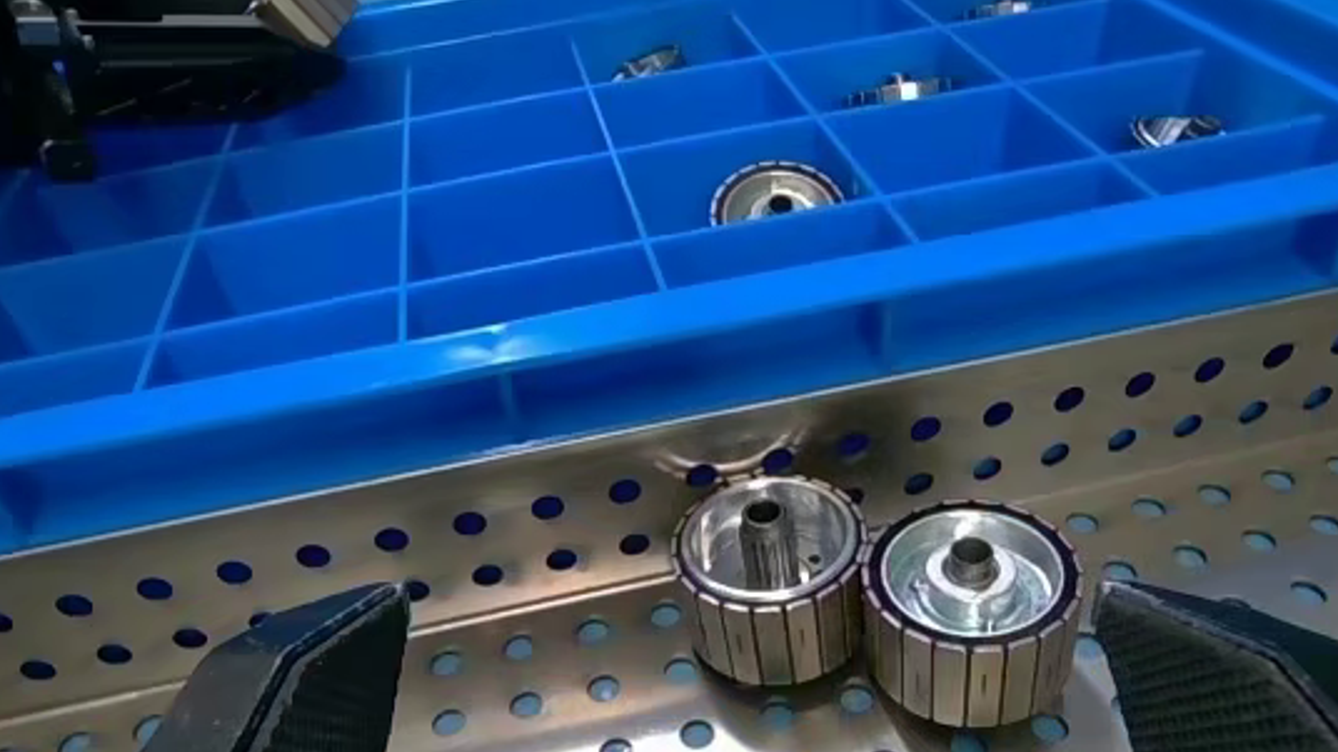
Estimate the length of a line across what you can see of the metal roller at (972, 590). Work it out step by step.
True span ≈ 3.9 cm
Edge pixels: (972, 503), (972, 725)
Apparent span = 725 - 503 = 222 px
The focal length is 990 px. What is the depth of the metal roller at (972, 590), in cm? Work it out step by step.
Depth = focal length · true span / apparent span = 990 · 3.9 / 222 = 17.4 cm
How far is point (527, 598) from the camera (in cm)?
20.4
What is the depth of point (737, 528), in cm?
18.4
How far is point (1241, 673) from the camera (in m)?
0.077
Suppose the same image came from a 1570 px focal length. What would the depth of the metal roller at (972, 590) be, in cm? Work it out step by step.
Depth = focal length · true span / apparent span = 1570 · 3.9 / 222 = 27.6 cm
